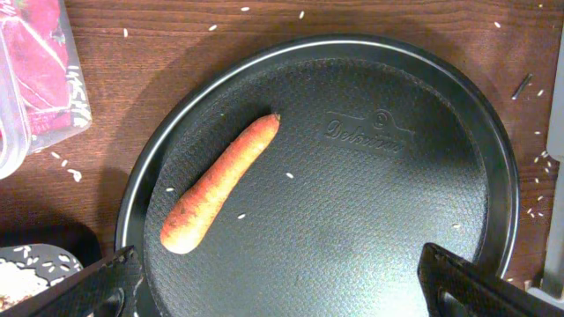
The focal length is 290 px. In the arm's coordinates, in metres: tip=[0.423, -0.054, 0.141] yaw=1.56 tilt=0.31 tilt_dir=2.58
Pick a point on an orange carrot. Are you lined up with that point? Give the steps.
Orange carrot: at (220, 180)
Spot straight below the gripper: (251, 167)
Offset right in the picture ≈ -0.025 m
Offset up in the picture ≈ -0.006 m
Picture right, in the arm's axes = (cos(yaw), sin(yaw)) = (cos(1.56), sin(1.56)) = (0.011, 1.000)
Picture up, in the arm's axes = (-sin(yaw), cos(yaw)) = (-1.000, 0.011)
Move = offset right × picture right + offset up × picture up = -0.025 × (0.011, 1.000) + (-0.006) × (-1.000, 0.011) = (0.006, -0.025) m
Goal = tip + move = (0.423, -0.054) + (0.006, -0.025) = (0.429, -0.079) m
Length of the move = √(0.006² + (-0.025)²) = 0.026 m
Lined up (within 0.02 m)? 0.026 ≥ 0.02, so no
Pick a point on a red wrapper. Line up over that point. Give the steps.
Red wrapper: at (36, 71)
Spot straight below the gripper: (251, 167)
Offset right in the picture ≈ -0.142 m
Offset up in the picture ≈ 0.071 m
Picture right, in the arm's axes = (cos(yaw), sin(yaw)) = (cos(1.56), sin(1.56)) = (0.011, 1.000)
Picture up, in the arm's axes = (-sin(yaw), cos(yaw)) = (-1.000, 0.011)
Move = offset right × picture right + offset up × picture up = -0.142 × (0.011, 1.000) + 0.071 × (-1.000, 0.011) = (-0.073, -0.141) m
Goal = tip + move = (0.423, -0.054) + (-0.073, -0.141) = (0.350, -0.195) m
Length of the move = √((-0.073)² + (-0.141)²) = 0.159 m
Lined up before moving (within 0.02 m)? 0.159 ≥ 0.02, so no
